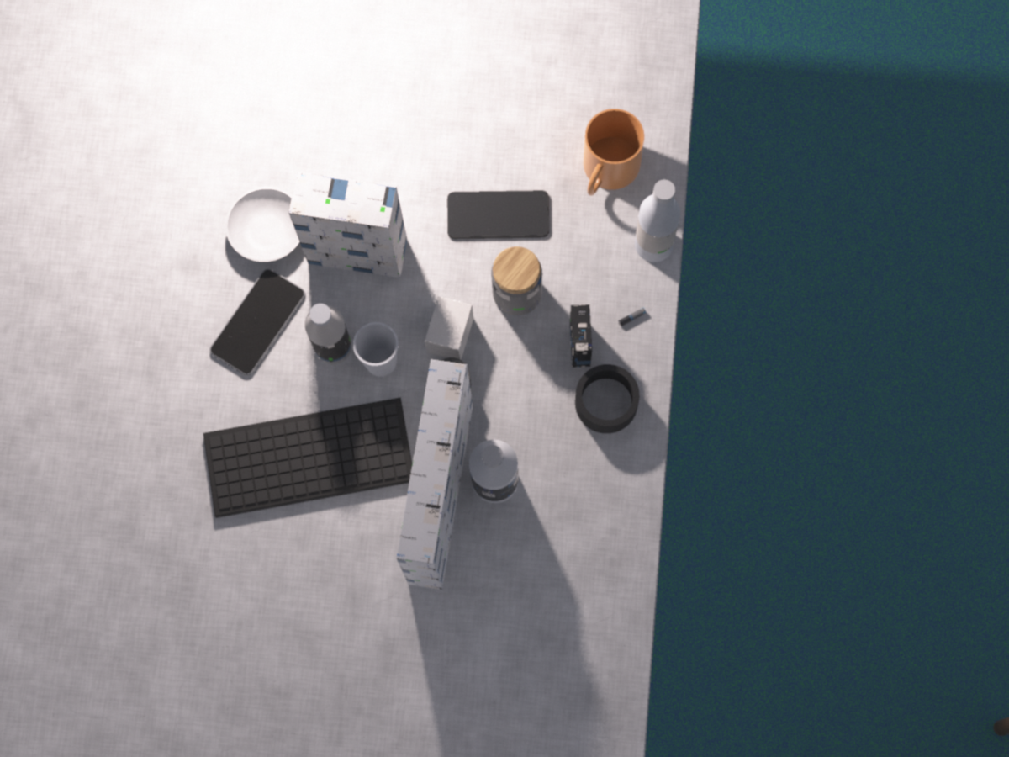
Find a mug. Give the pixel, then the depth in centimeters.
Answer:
(612,150), 280.1 centimeters

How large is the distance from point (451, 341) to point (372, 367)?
12.5cm

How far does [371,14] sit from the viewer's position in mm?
2873

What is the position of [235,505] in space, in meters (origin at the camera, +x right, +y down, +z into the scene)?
(-0.399, 0.188, 2.651)

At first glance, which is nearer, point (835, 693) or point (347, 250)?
point (347, 250)

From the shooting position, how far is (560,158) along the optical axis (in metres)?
2.803

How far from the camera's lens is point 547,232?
2763mm

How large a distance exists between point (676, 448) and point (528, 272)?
32.21 inches

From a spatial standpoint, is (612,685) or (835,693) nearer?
(612,685)

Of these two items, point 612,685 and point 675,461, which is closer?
point 612,685

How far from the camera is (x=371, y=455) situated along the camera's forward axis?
2667 millimetres

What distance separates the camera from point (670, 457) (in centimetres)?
334.0

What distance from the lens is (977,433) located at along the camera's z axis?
3.342 meters

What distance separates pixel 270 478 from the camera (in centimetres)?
266.1

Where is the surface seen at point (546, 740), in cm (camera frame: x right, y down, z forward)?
(6.0, 51.9, 257.1)

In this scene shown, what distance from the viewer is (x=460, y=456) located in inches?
102.39

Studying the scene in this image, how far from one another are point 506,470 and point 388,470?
21.4 cm

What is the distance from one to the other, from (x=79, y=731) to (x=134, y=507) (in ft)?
1.094
